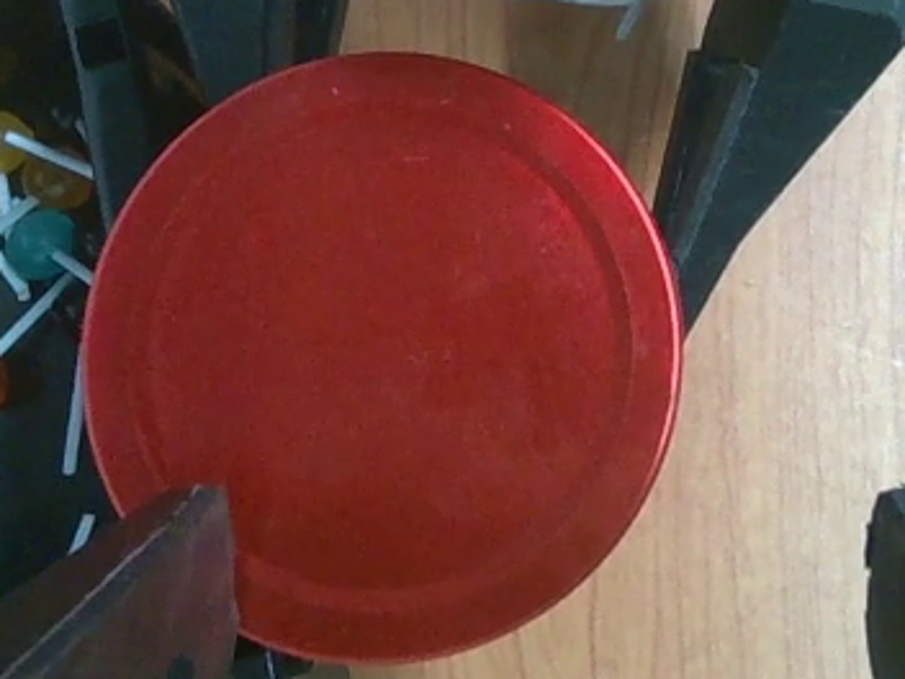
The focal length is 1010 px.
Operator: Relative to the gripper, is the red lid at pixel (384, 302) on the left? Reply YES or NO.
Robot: YES
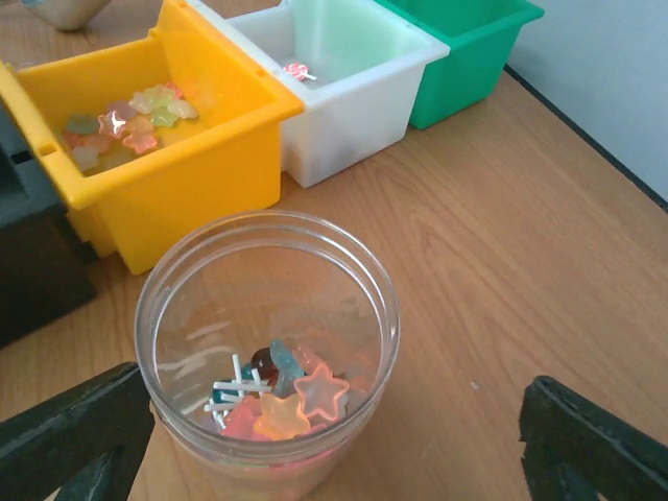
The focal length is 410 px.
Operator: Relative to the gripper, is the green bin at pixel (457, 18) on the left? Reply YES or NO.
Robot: NO
